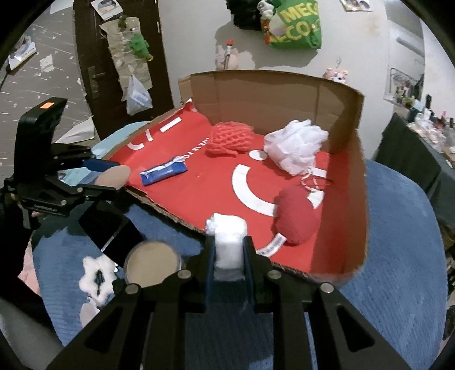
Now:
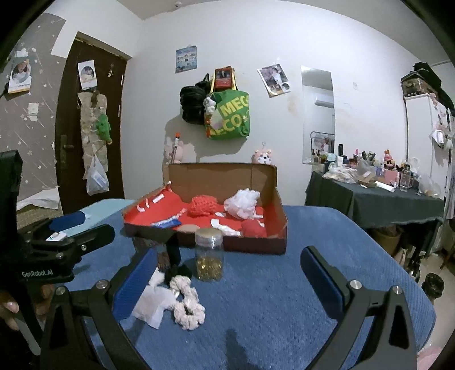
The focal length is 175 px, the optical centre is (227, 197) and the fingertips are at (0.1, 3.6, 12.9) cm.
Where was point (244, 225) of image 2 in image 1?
[284, 199]
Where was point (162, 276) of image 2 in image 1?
[111, 286]
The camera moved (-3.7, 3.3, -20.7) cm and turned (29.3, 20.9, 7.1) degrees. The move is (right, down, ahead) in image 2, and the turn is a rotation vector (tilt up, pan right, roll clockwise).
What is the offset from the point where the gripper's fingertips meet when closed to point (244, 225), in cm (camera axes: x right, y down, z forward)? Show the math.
Same point in image 1: (284, 199)
Lens distortion: small
Without the rotation = (284, 199) rotated by (-29.3, -20.9, -7.1) degrees = (226, 292)
Disparity in y = 292 - 225 = 67 px
Pixels from centre = 292 - 197 = 95 px
Depth = (focal length · move down - pixels from centre · move ahead) / disparity = (175 · 3.3 - 95 · (-20.7)) / 67 = (577.5 - (-1966.5)) / 67 = 2544 / 67 = 38.0 cm
Right of the camera = (x - centre x) · depth / focal length = (244 - 227) · 38.0 / 175 = 3.7 cm
Down from the camera = (y - centre y) · depth / focal length = (225 - 197) · 38.0 / 175 = 6.1 cm
From the fingertips = (right, down, depth) - fingertips = (3.7, 6.1, 38.0) - (0.1, 3.6, 12.9) = (3.6, 2.5, 25.1) cm
Would closing now pinch that exact spot? no
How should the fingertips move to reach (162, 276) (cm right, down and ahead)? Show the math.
Same point in image 1: (111, 286)
Lens distortion: too large to triangulate
Estimated depth ≈ 23.5 cm
Right of the camera ≈ -10.0 cm
Down from the camera ≈ 12.1 cm
From the fingertips = (right, down, depth) - fingertips = (-10.0, 12.1, 23.5) - (0.1, 3.6, 12.9) = (-10.1, 8.5, 10.6) cm
Would closing now pinch that exact spot? no
